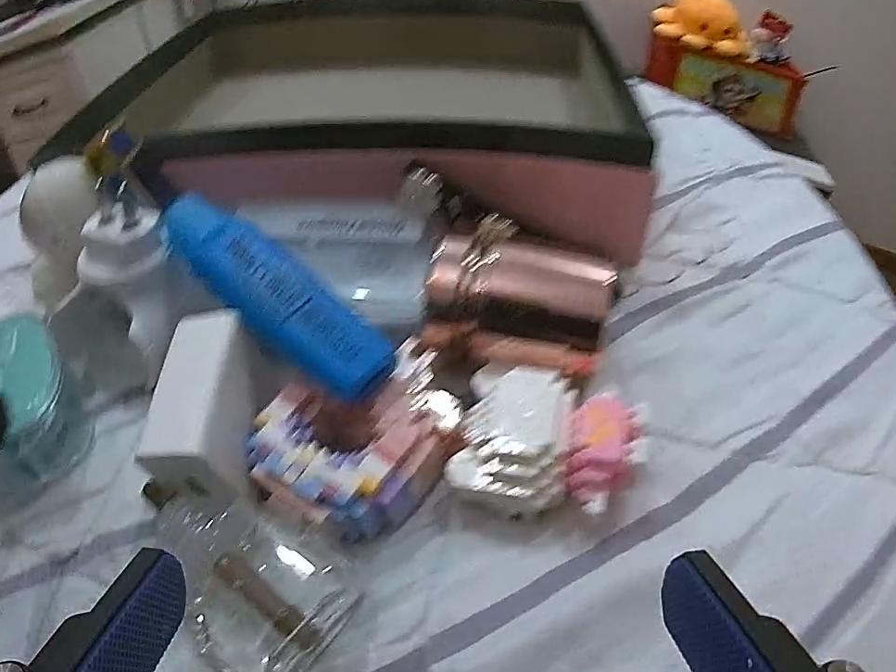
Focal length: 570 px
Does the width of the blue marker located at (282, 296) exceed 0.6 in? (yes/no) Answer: Yes
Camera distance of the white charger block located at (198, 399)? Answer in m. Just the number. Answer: 0.147
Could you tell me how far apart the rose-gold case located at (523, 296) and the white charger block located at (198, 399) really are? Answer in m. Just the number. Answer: 0.097
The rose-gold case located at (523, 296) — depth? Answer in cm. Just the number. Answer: 16.5
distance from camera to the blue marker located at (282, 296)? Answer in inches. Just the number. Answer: 6.4
